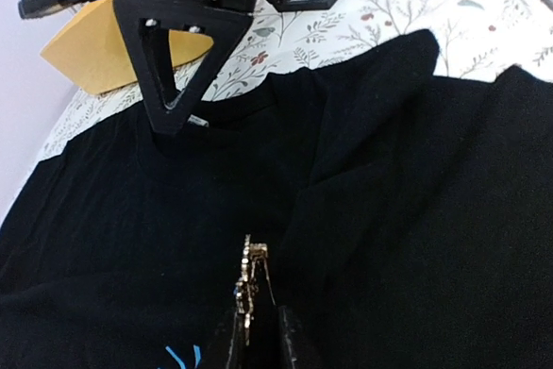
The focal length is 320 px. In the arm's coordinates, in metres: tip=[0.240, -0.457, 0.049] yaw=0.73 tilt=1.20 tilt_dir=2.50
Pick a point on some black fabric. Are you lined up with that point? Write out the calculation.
Black fabric: pixel (406, 185)
Going straight down, the gripper lands at: (307, 335)
Gap right in the picture: about 0.056 m
Gap up in the picture: about 0.061 m
Picture right, in the arm's axes = (cos(yaw), sin(yaw)) = (cos(0.73), sin(0.73)) = (0.745, 0.667)
Picture up, in the arm's axes = (-sin(yaw), cos(yaw)) = (-0.667, 0.745)
Move = gap right * picture right + gap up * picture up = 0.056 * (0.745, 0.667) + 0.061 * (-0.667, 0.745) = (0.001, 0.083) m
Goal = tip + move = (0.240, -0.457) + (0.001, 0.083) = (0.241, -0.374) m
Length of the move = sqrt(0.001^2 + 0.083^2) = 0.083 m
Lined up (within 0.02 m)? 0.083 >= 0.02, so no
